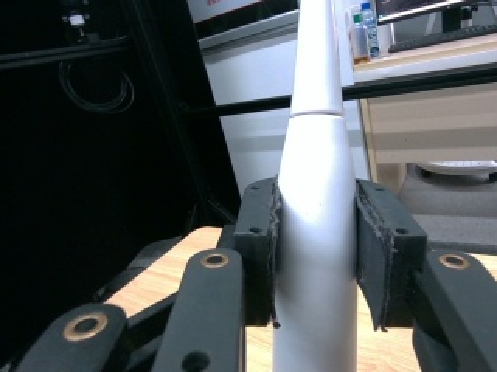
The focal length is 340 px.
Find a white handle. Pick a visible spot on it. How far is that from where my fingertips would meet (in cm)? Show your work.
Where the fingertips would meet: at (313, 205), depth ≈ 11.2 cm
White handle: at (316, 233), depth ≈ 9.1 cm
Forward = object depth − fingertip depth = 9.1 − 11.2 = -2.1 cm
Right of the fingertips ≈ -0.1 cm
Down from the fingertips ≈ 0.6 cm
Total distance = √(forward² + right² + down²) = √((-2.1)² + (-0.1)² + 0.6²) = 2.2 cm
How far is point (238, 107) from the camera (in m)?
1.259
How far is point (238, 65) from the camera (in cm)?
150.7
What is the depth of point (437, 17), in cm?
160.4
